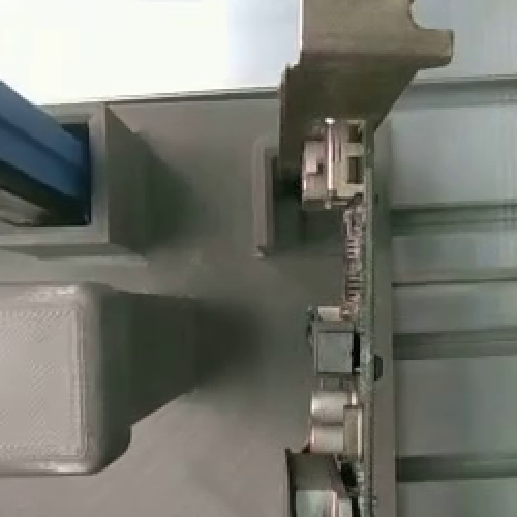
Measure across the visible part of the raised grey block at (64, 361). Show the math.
Actual size ≈ 2.8 cm
Opposite edges: (64, 284), (64, 474)
Apparent size = 474 − 284 = 190 px
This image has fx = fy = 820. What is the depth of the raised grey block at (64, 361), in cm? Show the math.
Depth = focal length × actual size / apparent size = 820 × 2.8 / 190 = 12.1 cm
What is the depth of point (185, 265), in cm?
26.0
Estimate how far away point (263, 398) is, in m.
0.261
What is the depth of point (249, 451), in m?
0.261
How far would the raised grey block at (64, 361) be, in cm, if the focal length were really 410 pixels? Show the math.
Depth = focal length × actual size / apparent size = 410 × 2.8 / 190 = 6.0 cm
